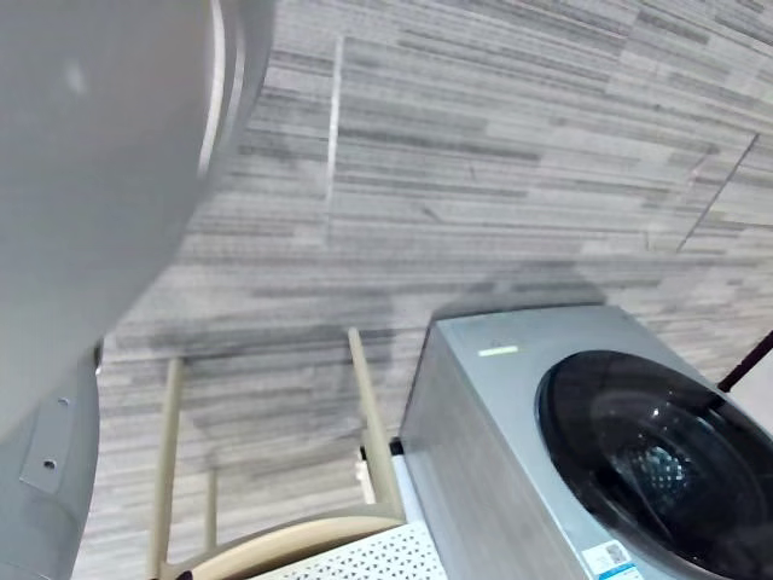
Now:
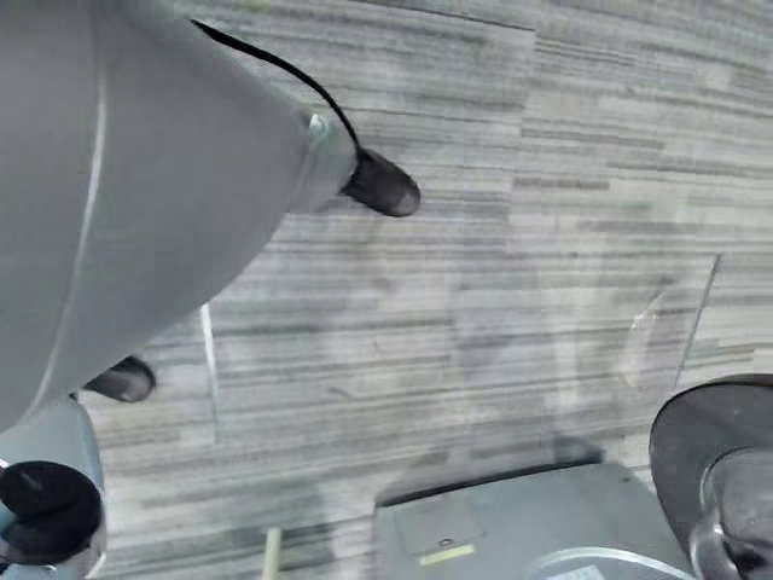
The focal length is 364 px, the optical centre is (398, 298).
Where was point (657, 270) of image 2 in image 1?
[710, 137]
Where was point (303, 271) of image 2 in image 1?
[431, 75]
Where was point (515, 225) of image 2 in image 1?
[623, 63]
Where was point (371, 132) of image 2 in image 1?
out of view
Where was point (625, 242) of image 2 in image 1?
[699, 105]
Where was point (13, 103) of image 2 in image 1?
out of view
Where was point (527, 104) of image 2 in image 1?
out of view
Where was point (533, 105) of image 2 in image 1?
out of view
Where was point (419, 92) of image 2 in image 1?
out of view
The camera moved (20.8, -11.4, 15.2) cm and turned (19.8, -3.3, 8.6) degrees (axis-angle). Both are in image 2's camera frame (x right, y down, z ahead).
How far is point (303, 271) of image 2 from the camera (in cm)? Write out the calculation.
In image 1: (431, 75)
Lens distortion: small
Corrected for the turn = (431, 75) rotated by (-19.8, 3.3, -8.6) degrees = (426, 218)
Parallax in x = 426 - 303 = 123 px
Pixels from centre = 426 - 398 = 28 px
Depth = (focal length * move right - pixels from centre * move ahead) / parallax = (364 * 20.8 - 28 * 15.2) / 123 = (7571.2 - 425.6) / 123 = 7145.6 / 123 = 58.1 cm
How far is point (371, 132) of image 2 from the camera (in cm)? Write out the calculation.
In image 1: out of view, so can't triangulate
Depth ≈ 55.4 cm
